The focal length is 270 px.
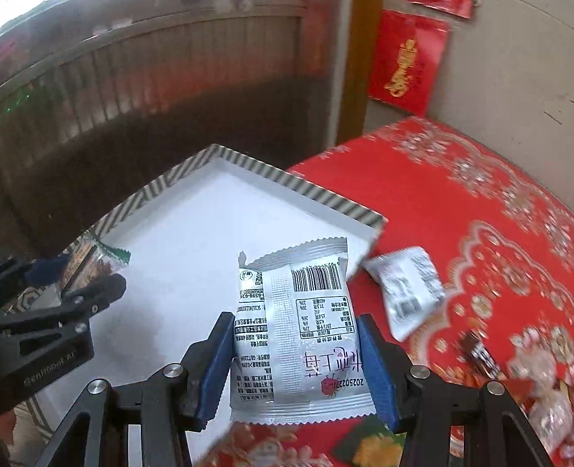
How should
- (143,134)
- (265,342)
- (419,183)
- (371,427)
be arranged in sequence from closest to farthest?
(265,342) → (371,427) → (419,183) → (143,134)

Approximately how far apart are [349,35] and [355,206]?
0.514 m

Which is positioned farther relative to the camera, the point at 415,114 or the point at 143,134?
the point at 415,114

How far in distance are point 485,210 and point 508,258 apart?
87 millimetres

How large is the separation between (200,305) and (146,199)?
13.9 cm

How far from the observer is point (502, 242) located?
26.7 centimetres

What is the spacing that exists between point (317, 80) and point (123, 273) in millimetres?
576

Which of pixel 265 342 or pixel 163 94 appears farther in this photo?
pixel 163 94

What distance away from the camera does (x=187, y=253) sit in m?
0.243

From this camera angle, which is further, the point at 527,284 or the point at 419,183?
the point at 419,183

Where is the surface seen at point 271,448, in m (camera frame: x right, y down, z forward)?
(-0.011, 0.138, 0.135)

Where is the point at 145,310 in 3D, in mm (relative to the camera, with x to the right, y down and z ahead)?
(-121, 63, 200)

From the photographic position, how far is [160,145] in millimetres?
404

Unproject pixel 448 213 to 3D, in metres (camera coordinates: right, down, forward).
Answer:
(0.203, -0.028, 0.297)

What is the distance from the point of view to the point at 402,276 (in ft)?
0.687

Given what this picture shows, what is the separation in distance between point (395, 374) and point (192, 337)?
0.528 ft

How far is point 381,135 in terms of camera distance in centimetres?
43.1

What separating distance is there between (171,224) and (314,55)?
50.0cm

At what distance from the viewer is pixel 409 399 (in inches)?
2.47

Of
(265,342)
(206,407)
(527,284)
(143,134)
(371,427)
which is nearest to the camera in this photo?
(206,407)

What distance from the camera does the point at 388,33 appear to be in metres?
0.496

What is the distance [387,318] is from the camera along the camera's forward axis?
20.2 cm

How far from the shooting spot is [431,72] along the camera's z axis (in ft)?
1.536
